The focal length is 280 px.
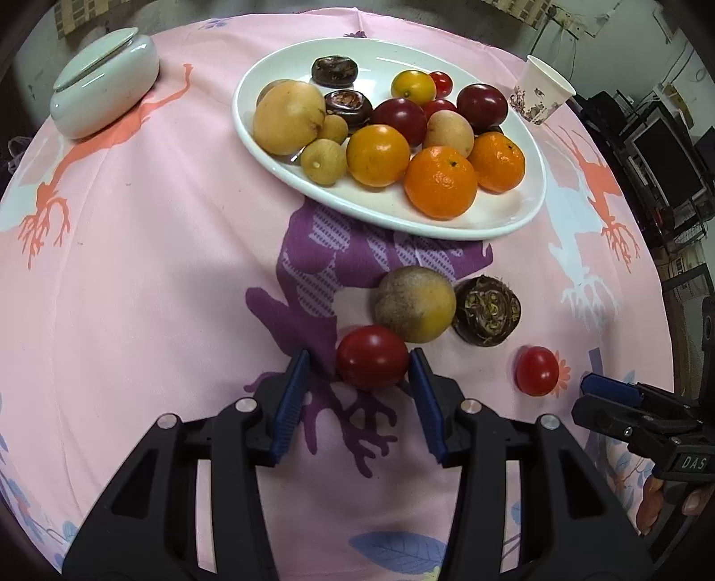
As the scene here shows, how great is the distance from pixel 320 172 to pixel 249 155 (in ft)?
0.209

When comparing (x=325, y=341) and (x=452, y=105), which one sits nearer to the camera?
(x=325, y=341)

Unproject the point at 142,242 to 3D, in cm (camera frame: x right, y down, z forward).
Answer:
(-13.1, -2.6, 12.8)

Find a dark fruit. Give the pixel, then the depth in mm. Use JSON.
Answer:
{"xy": [487, 311], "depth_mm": 137}

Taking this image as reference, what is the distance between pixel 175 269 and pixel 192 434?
0.098 meters

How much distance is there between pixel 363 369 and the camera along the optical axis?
111 millimetres

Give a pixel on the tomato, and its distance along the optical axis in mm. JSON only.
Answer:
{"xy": [372, 356], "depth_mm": 111}

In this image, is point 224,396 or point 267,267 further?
point 267,267

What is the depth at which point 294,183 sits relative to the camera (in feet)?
0.404

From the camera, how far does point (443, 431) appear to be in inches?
2.73

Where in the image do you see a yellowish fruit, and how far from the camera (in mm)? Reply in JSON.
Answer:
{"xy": [414, 304], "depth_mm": 123}

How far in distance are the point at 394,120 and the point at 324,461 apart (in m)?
0.199

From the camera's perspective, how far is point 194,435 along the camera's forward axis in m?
0.066

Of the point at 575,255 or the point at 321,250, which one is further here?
the point at 575,255

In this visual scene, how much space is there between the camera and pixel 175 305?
0.405 feet

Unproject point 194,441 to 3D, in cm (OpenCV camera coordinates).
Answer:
(-4.9, 4.7, 6.2)

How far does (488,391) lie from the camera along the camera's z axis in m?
0.142

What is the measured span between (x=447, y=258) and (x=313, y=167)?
96mm

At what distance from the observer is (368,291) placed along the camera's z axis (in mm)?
149

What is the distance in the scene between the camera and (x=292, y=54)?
180 millimetres
